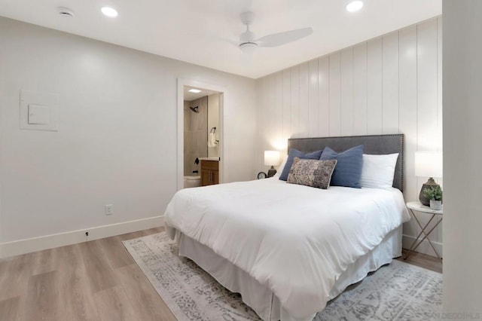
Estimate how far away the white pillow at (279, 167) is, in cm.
369.9
